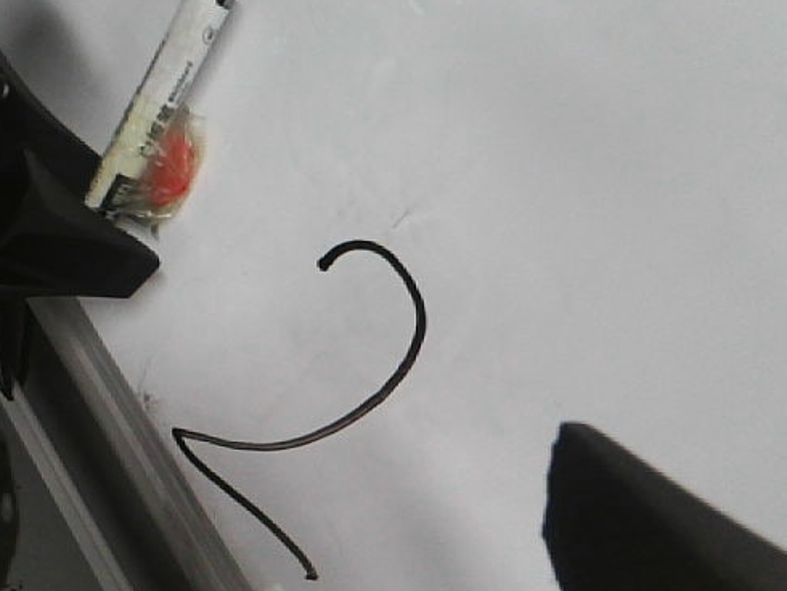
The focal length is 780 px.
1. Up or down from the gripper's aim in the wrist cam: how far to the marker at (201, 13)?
5.8 centimeters up relative to the gripper axis.
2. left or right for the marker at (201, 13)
For the marker at (201, 13), it's left.
